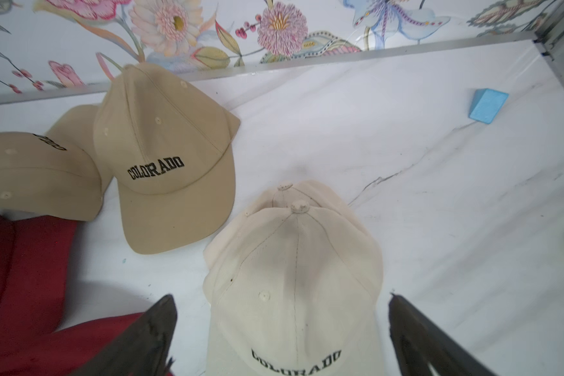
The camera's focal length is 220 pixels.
Under 0.5 m from my fingertips to the tan cap at pixel <164, 132>? yep
What distance along the pointing axis separates the jaws from the blue block at pixel <489, 99>? I need it in m. Tell me briefly. Something like 0.262 m.
In the gripper's own frame, what is the left/right and up/down move toward the blue block at pixel <489, 99>? I need it in m. Tell me briefly. 0.290 m right and 0.054 m up.
